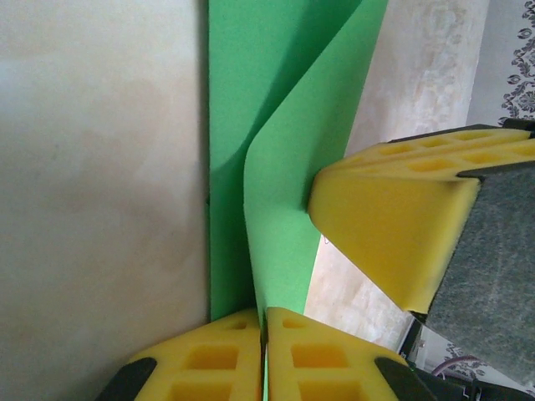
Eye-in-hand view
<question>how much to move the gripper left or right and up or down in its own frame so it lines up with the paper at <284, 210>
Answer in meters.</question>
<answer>0.005 meters to the right, then 0.030 meters up.</answer>
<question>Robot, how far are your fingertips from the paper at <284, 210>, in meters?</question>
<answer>About 0.033 meters.</answer>
